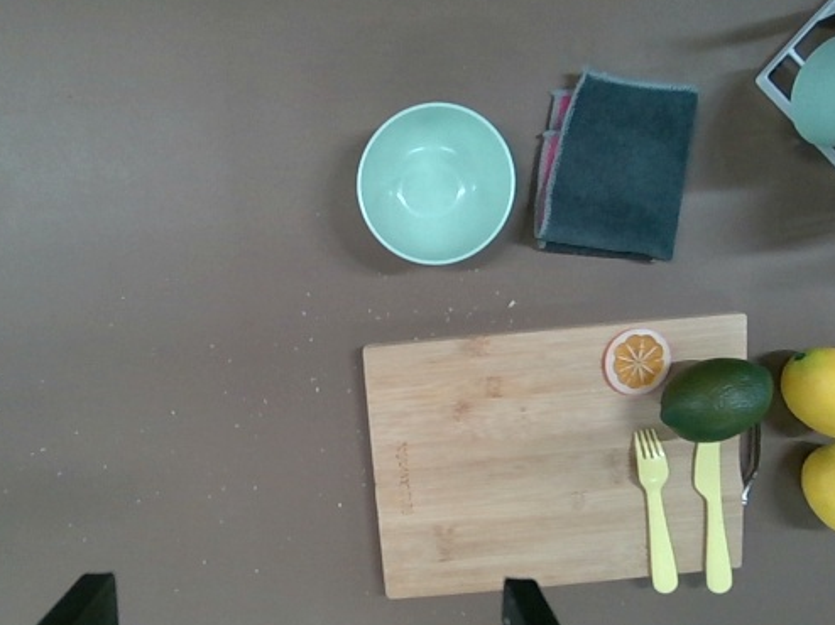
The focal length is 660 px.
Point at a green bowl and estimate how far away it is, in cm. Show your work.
Location: (435, 184)
Edges: (436, 103), (436, 264)
Size in the image = 264 - 103 = 161 px
True size ≈ 12.2 cm
Distance from the camera = focal length * true size / size in the image = 660 * 12.2 / 161 = 50.0 cm
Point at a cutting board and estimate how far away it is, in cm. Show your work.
Location: (502, 433)
Edges: (553, 330), (577, 582)
Size in the image = sqrt((577 - 553)^2 + (582 - 330)^2) = 253 px
True size ≈ 23.6 cm
Distance from the camera = focal length * true size / size in the image = 660 * 23.6 / 253 = 61.6 cm
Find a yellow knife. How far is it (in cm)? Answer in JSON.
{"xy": [705, 463], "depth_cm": 57.1}
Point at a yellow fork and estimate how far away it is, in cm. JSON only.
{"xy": [653, 470], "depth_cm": 56.6}
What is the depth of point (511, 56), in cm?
52.9
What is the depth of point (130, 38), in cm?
53.0
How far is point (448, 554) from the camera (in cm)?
59.3
